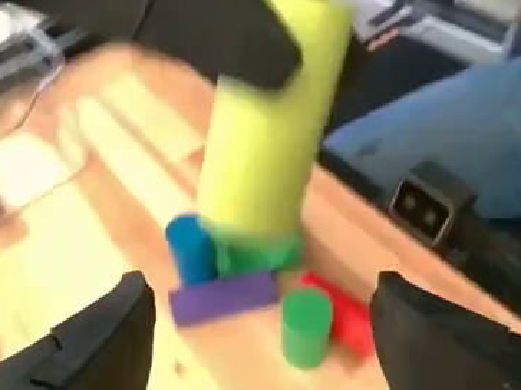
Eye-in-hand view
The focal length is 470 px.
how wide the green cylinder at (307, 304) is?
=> 1.0 inches
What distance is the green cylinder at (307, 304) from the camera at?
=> 10.5 inches
